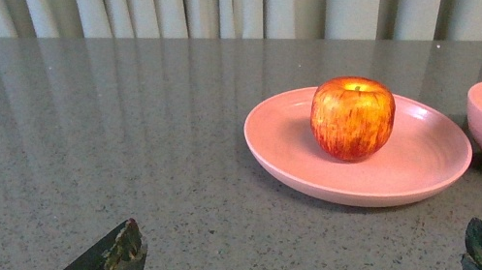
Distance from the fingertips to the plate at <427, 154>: 284 mm.
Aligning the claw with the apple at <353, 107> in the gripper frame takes 63 mm right and 58 mm down.
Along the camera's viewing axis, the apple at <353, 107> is 302 mm out.
